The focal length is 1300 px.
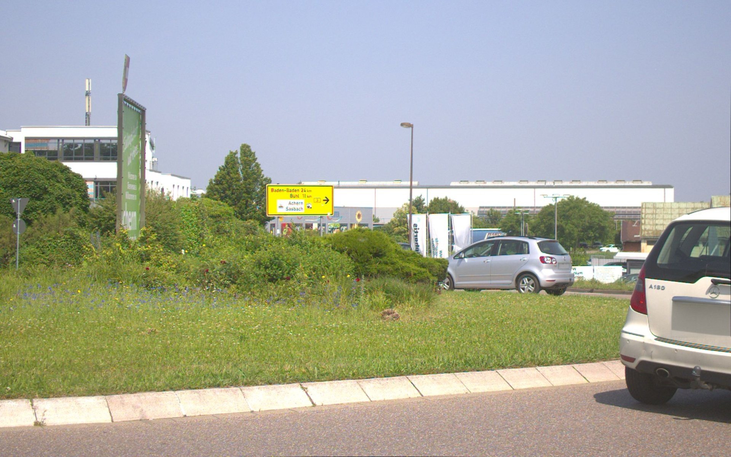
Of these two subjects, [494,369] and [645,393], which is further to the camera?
[494,369]

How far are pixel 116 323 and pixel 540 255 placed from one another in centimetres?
2161

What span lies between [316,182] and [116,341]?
3437 cm

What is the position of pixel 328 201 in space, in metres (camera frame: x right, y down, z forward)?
(-1.23, -0.79, 46.42)

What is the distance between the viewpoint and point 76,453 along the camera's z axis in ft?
25.4

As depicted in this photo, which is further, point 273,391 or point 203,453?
point 273,391

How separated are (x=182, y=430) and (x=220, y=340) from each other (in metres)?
3.79

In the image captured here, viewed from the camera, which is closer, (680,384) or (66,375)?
(680,384)

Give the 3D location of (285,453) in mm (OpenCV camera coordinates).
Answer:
(-470, 1384, 7917)

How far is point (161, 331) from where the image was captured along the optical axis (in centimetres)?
1282

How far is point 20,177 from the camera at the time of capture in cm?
5585

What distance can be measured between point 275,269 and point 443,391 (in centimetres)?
780

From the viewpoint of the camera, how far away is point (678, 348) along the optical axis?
363 inches

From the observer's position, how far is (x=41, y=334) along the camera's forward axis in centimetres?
1241

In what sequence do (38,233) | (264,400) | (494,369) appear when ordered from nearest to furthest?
(264,400)
(494,369)
(38,233)

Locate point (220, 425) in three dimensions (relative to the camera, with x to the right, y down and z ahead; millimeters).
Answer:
(-968, 1355, 8850)

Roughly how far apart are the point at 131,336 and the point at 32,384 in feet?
11.0

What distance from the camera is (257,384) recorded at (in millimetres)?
9752

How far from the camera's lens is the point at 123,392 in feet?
30.4

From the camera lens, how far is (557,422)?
9303 millimetres

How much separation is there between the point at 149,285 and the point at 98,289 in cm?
122

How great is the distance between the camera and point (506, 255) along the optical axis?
34.4 m

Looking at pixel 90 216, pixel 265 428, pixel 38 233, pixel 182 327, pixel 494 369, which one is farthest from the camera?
pixel 90 216
